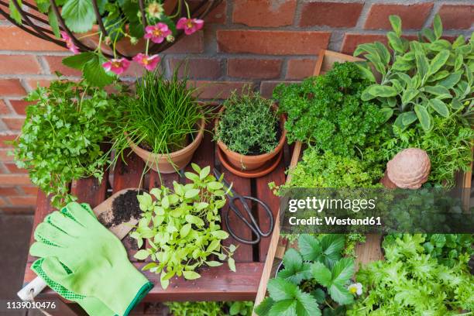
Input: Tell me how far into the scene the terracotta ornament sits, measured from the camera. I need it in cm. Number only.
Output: 113.2
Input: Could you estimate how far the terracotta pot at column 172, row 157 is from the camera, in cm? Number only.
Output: 120.3
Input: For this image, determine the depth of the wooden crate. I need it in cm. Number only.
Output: 118.9
